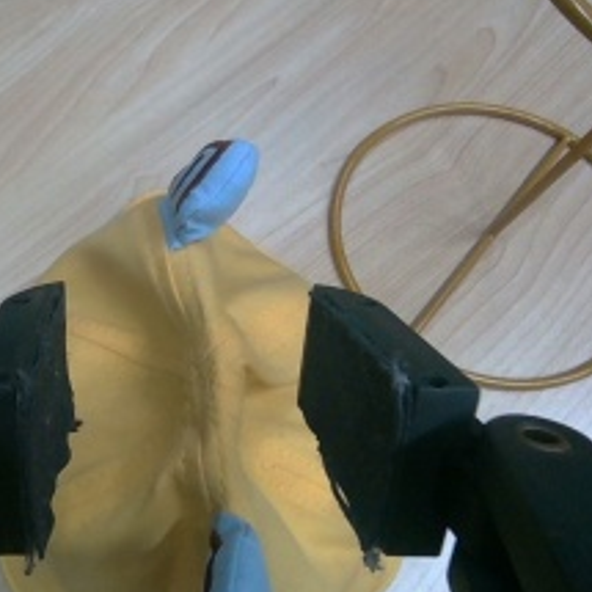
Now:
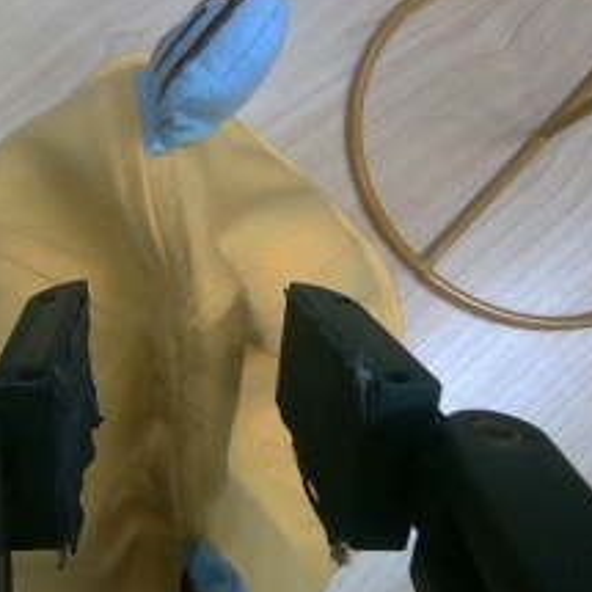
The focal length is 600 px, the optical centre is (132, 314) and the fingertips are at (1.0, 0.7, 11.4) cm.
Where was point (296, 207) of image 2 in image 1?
[283, 289]
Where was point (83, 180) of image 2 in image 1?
[125, 273]
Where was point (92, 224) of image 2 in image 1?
[133, 301]
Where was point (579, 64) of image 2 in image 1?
[513, 178]
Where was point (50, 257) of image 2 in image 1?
[102, 331]
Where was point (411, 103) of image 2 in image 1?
[380, 215]
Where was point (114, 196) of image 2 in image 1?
[148, 280]
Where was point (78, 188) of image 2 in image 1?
[120, 280]
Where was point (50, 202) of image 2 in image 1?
[100, 293]
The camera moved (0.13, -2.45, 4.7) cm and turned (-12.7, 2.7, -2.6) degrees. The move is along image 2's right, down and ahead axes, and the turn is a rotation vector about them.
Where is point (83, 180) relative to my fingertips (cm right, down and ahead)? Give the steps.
In image 1: (125, 273)
Lens distortion: small
Without the rotation = (125, 273) rotated by (12.7, -2.7, 2.6) degrees = (101, 134)
Shift in y = 134 - 180 = -46 px
Pixels from centre = 134 - 314 = -180 px
Depth = (focal length · move down - pixels from centre · move ahead) / shift = (600 · (-2.45) - (-180) · 4.7) / (-46) = (-1470 - (-846)) / (-46) = -624 / (-46) = 13.6 cm
Right of the camera = (x - centre x) · depth / focal length = (83 - 132) · 13.6 / 600 = -1.1 cm
Down from the camera = (y - centre y) · depth / focal length = (180 - 314) · 13.6 / 600 = -3.0 cm
From the fingertips = (right, down, depth) - fingertips = (-1.1, -3.0, 13.6) - (1.0, 0.7, 11.4) = (-2.1, -3.7, 2.2) cm
Would closing now pinch that exact spot? no
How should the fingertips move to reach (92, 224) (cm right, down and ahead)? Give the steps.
In image 1: (133, 301)
Lens distortion: small
Without the rotation = (133, 301) rotated by (12.7, -2.7, 2.6) degrees = (108, 164)
Shift in y = 164 - 224 = -60 px
Pixels from centre = 164 - 314 = -150 px
Depth = (focal length · move down - pixels from centre · move ahead) / shift = (600 · (-2.45) - (-150) · 4.7) / (-60) = (-1470 - (-705)) / (-60) = -765 / (-60) = 12.8 cm
Right of the camera = (x - centre x) · depth / focal length = (92 - 132) · 12.8 / 600 = -0.9 cm
Down from the camera = (y - centre y) · depth / focal length = (224 - 314) · 12.8 / 600 = -1.9 cm
From the fingertips = (right, down, depth) - fingertips = (-0.9, -1.9, 12.8) - (1.0, 0.7, 11.4) = (-1.9, -2.6, 1.4) cm
Would closing now pinch that exact spot? no
